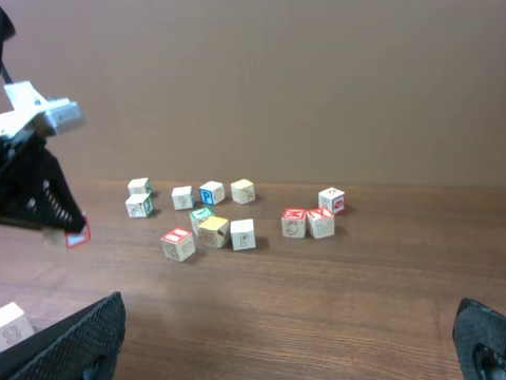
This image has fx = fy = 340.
How far would my fingertips travel in a straight line to get to the cream cube @ 5,325? In meters, please. Use a full sentence.
The cream cube @ 5,325 lies roughly 0.365 meters from the fingertips.
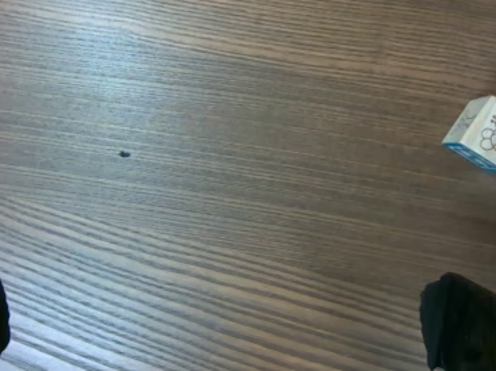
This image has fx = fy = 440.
How far would my fingertips travel in a straight line to get to the cream cube @ 491,133? In meters, please. Use a full sentence.
The cream cube @ 491,133 lies roughly 0.197 meters from the fingertips.
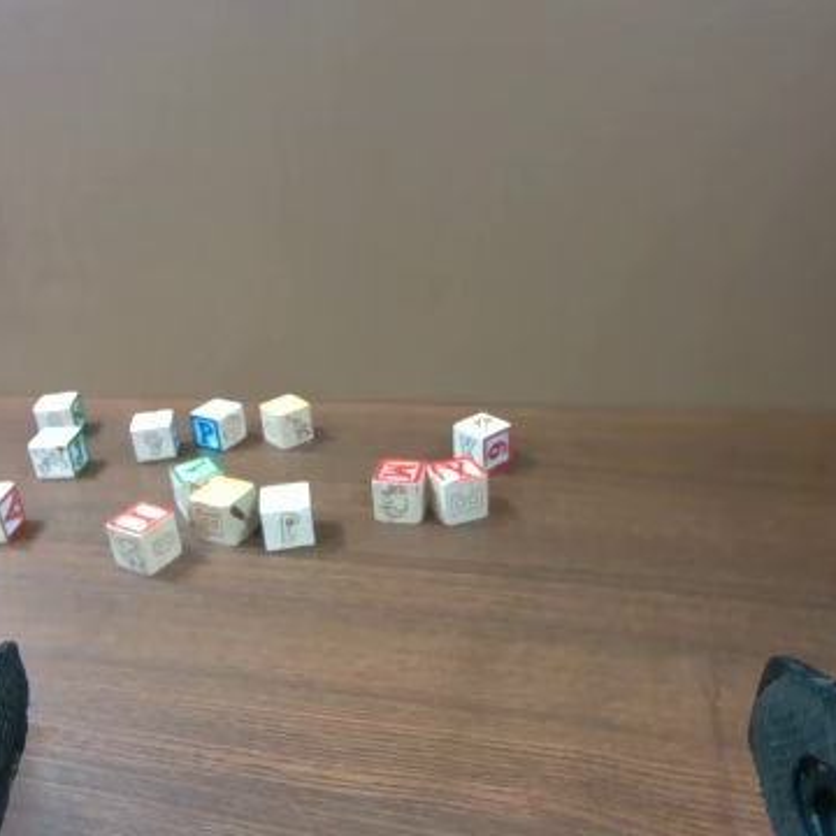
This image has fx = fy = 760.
How far would my fingertips travel in a straight line to get to the red-faced cube @ 400,477? In meters, please. Use a full sentence.
The red-faced cube @ 400,477 lies roughly 0.376 meters from the fingertips.
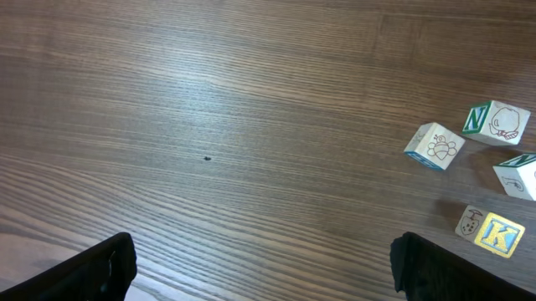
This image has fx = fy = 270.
How far would my fingertips travel in a straight line to get to the cream cube @ 496,122? In meters, please. Use a full sentence.
The cream cube @ 496,122 lies roughly 0.233 meters from the fingertips.
